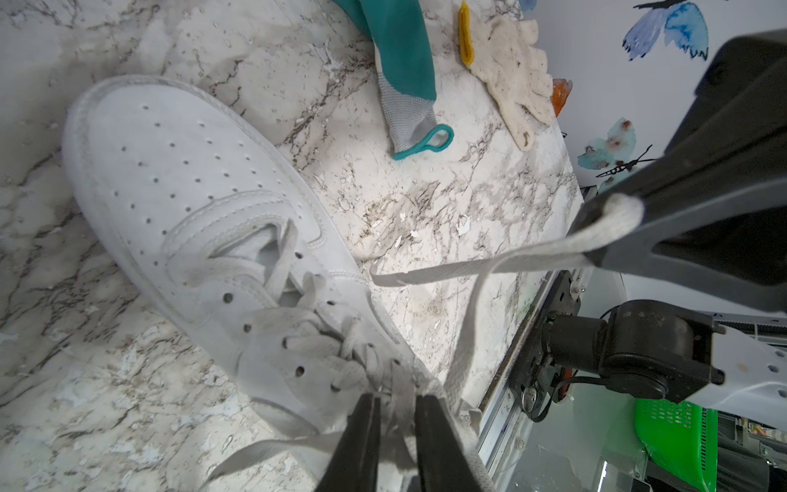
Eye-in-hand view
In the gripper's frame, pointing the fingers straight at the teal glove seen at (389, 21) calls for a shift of 6 mm left and 139 mm up.
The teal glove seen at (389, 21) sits 241 mm from the gripper's fingertips.
